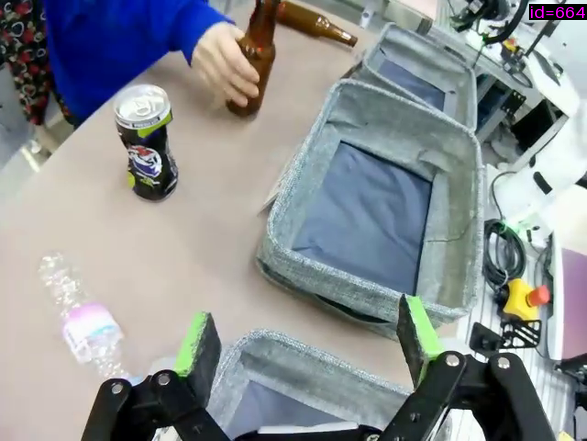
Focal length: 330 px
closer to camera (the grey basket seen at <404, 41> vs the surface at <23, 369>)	the surface at <23, 369>
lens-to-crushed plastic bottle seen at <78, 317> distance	23.9 cm
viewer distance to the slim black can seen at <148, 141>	29.4 cm
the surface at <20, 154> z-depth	122.8 cm
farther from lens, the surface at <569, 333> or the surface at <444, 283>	the surface at <569, 333>
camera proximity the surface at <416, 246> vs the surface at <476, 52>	the surface at <416, 246>
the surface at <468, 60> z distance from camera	134.2 cm
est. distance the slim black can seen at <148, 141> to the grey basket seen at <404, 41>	60.7 cm
